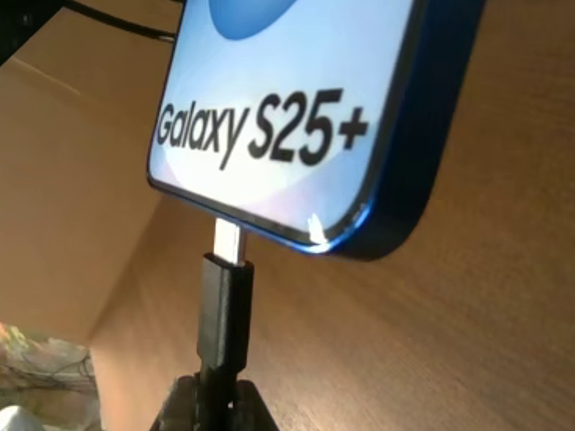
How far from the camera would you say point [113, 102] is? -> 751 mm
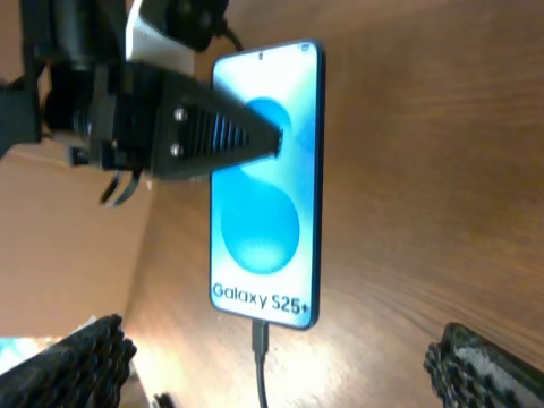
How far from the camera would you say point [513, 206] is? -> 237 mm
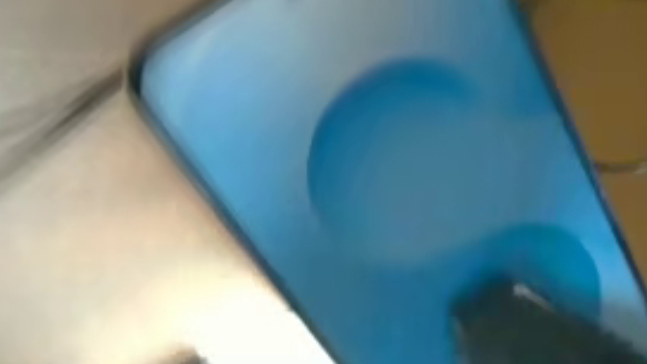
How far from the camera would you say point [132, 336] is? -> 533 mm
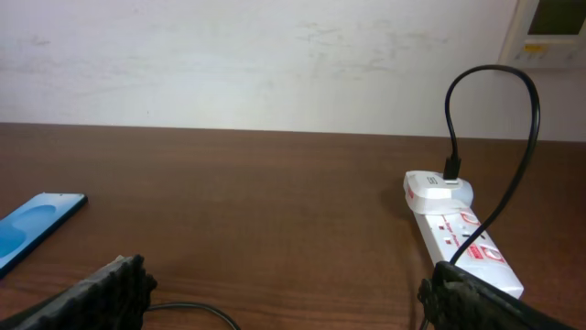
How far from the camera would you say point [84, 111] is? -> 653 mm
